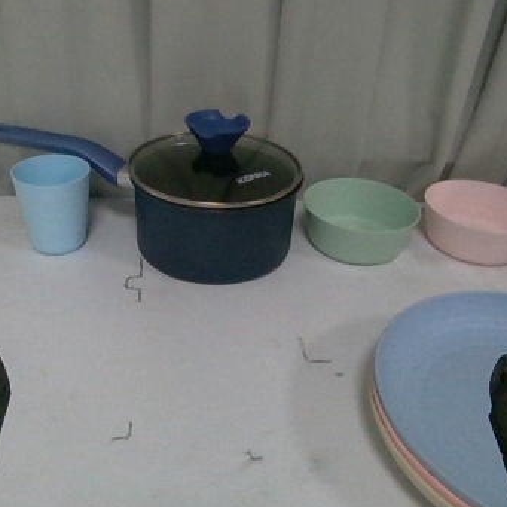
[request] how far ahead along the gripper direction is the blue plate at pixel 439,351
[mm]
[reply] 278 mm
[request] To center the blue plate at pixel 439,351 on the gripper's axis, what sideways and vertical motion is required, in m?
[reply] Right by 0.193 m; down by 0.242 m
